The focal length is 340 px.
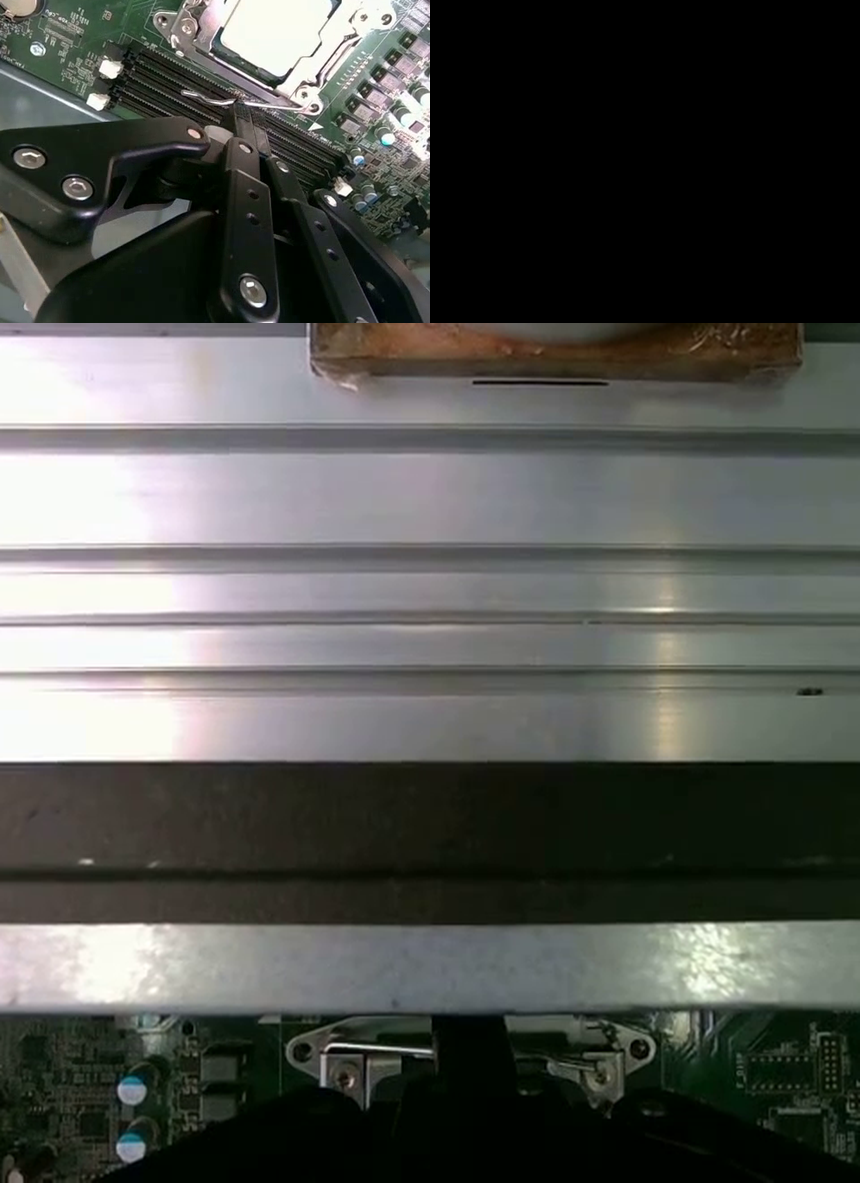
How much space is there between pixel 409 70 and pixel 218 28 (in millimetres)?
98

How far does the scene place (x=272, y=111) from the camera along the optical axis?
0.637ft

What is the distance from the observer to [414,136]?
20.0cm

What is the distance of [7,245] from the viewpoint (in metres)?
0.071

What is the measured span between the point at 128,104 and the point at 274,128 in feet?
0.275

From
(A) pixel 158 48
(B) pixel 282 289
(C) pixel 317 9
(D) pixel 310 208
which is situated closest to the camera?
(B) pixel 282 289

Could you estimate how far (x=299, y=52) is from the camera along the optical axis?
0.167 m

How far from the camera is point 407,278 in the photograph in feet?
0.308

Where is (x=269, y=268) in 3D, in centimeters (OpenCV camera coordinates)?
(1.1, 2.2, 7.0)

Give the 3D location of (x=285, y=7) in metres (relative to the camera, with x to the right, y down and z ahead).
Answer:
(0.032, -0.071, 0.154)

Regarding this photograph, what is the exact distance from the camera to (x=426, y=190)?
222mm

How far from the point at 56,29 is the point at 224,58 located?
0.088m

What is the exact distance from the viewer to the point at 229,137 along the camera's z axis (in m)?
0.131

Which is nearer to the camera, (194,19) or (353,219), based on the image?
(353,219)

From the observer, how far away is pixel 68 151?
79 mm

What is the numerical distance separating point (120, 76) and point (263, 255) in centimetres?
13.5

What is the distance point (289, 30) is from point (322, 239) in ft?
0.360

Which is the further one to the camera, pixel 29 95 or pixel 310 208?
pixel 29 95

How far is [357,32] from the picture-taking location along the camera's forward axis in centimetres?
16.1

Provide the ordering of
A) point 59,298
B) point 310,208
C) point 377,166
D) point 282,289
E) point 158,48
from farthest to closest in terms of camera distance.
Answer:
point 377,166 > point 158,48 > point 310,208 > point 282,289 > point 59,298

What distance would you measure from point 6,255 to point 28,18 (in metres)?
0.140

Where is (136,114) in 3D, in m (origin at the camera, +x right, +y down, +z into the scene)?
(-0.046, -0.027, 0.197)

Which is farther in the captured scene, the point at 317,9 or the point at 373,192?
the point at 373,192
